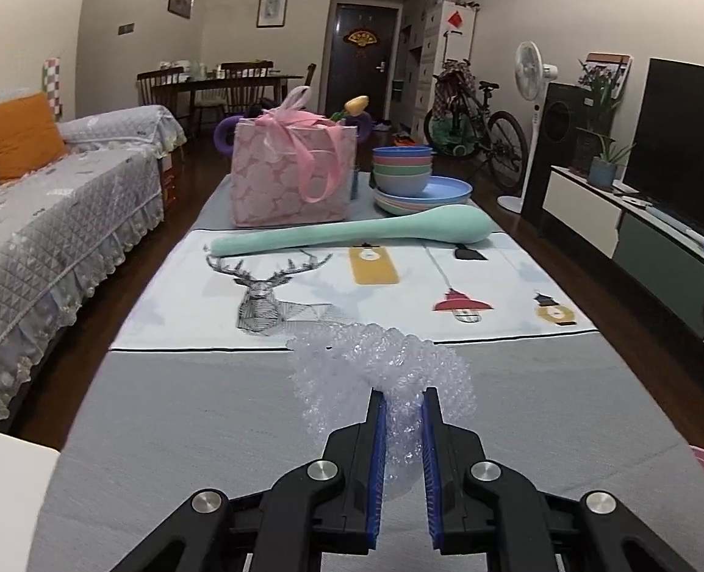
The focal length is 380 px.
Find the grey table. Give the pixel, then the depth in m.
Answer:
(193, 426), 0.282 m

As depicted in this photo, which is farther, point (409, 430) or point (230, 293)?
point (230, 293)

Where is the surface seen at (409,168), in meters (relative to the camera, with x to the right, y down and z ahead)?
(0.106, -0.229, 0.701)

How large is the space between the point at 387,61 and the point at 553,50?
3.989 m

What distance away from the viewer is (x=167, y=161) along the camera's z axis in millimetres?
1802

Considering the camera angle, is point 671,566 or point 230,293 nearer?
point 671,566

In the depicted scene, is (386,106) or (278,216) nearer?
(278,216)

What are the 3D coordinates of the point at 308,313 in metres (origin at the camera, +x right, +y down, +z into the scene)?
(-0.050, 0.031, 0.431)

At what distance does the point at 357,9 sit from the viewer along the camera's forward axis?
4.843 meters

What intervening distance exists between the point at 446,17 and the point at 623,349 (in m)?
3.840

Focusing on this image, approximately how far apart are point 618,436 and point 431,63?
430.3 cm

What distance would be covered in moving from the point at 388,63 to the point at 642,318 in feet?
18.678

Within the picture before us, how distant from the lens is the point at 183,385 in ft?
1.056

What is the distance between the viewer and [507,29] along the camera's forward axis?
261.9cm

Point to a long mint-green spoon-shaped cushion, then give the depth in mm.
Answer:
(357,238), 590 mm

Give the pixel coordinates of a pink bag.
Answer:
(295, 176)

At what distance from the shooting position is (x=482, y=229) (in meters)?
0.619

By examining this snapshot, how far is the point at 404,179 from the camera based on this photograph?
27.91 inches

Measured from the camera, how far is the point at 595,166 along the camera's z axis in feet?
4.459

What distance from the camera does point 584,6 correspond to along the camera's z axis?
159.3 cm

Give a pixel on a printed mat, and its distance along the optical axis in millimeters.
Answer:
[357,291], 477 millimeters

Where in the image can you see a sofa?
[8, 247]
